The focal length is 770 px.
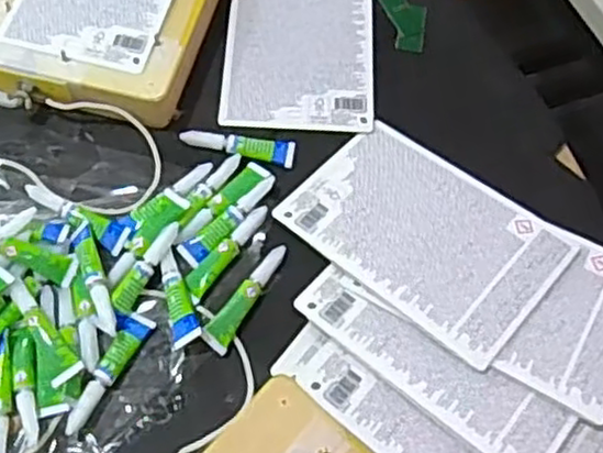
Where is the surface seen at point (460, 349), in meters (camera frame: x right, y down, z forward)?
(0.093, 0.071, 0.473)

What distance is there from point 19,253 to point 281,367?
182 millimetres

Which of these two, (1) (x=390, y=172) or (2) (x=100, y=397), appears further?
(1) (x=390, y=172)

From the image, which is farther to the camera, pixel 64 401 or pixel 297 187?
pixel 297 187

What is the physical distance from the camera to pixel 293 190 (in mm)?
543

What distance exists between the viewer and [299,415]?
0.45 m

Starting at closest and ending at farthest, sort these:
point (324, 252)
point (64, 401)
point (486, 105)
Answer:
point (64, 401), point (324, 252), point (486, 105)

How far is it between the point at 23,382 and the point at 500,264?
1.002ft

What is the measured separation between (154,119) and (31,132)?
0.312 ft

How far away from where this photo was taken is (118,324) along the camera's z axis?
493 mm

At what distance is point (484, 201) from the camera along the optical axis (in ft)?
1.74

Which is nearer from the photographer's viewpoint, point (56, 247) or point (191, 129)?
point (56, 247)

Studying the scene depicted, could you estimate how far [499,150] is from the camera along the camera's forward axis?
590 millimetres

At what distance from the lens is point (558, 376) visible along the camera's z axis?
1.531ft

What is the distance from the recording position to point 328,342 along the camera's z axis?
0.49m

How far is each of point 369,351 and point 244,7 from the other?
0.29 metres

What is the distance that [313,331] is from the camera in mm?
501

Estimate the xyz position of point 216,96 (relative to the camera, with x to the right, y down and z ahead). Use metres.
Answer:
(-0.065, -0.099, 0.572)

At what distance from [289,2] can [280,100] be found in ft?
0.32

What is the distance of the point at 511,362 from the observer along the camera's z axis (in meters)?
0.47

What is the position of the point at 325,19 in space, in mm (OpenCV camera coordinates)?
(19, -167, 606)

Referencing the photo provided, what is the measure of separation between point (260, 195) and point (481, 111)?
0.634 ft

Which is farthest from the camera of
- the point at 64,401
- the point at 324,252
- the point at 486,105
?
the point at 486,105
